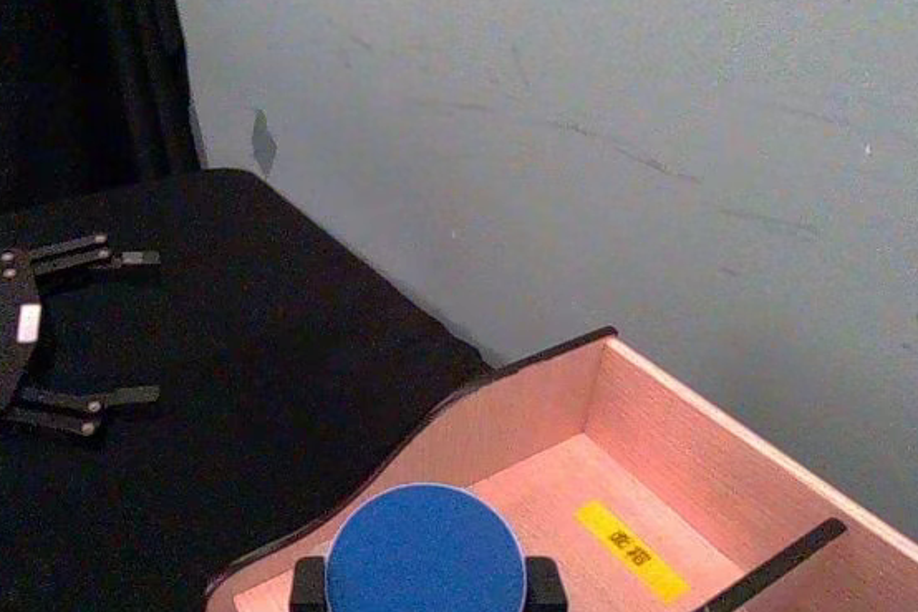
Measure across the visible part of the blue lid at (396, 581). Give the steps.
Physical span ~ 4.6 cm
Endpoints: (327, 581), (524, 581)
Span in pixels = 524 - 327 = 197 px
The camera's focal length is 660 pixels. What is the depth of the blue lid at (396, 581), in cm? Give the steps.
Distance from the camera = focal length * physical span / span in pixels = 660 * 4.6 / 197 = 15.4 cm
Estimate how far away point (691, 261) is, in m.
0.32
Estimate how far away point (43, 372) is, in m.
0.29
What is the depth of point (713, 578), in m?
0.24
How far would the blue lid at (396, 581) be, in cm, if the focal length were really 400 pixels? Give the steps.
Distance from the camera = focal length * physical span / span in pixels = 400 * 4.6 / 197 = 9.3 cm
